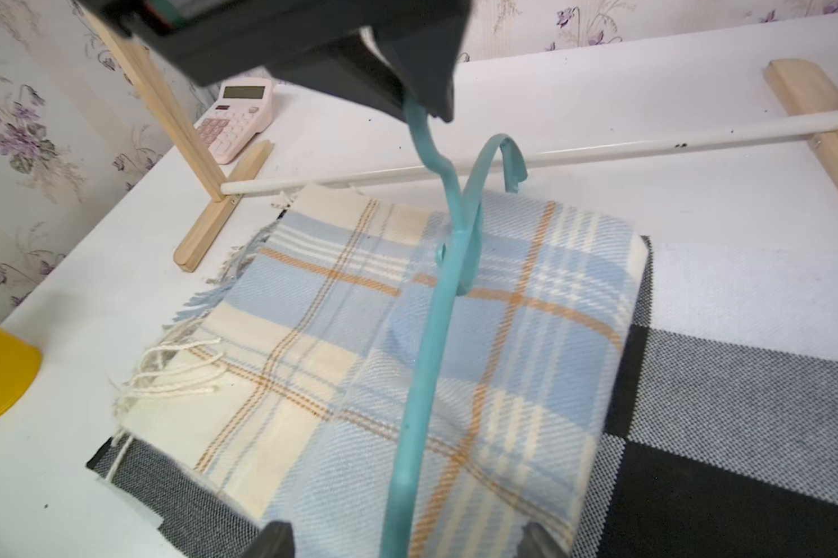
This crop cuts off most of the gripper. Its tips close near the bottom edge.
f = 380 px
From the fingertips, the distance to the folded blue-and-cream plaid scarf at (x=295, y=366) comes to 7.5 inches.
